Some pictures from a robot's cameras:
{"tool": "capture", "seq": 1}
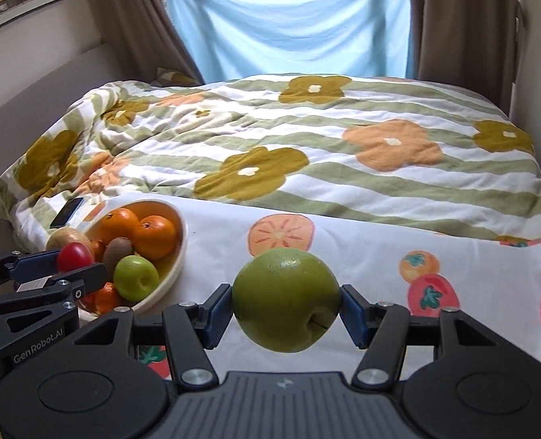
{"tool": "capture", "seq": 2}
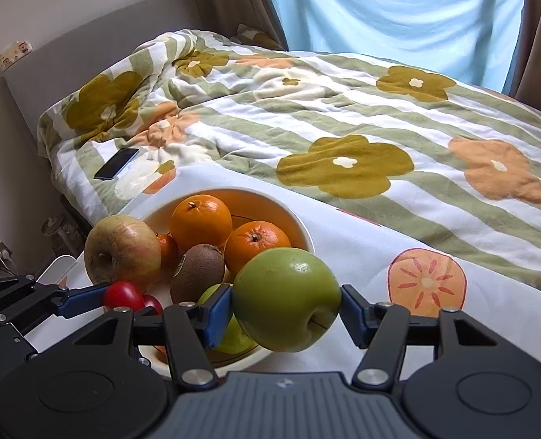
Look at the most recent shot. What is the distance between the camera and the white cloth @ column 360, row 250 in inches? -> 11.2
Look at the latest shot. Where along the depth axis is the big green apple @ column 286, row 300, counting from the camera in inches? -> 4.6
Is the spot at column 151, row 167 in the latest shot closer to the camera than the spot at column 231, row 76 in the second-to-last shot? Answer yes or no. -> Yes.
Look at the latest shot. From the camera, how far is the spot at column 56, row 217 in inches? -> 41.6
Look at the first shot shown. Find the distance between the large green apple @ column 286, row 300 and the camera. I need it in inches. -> 4.6
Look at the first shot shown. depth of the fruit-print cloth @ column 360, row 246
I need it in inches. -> 13.2
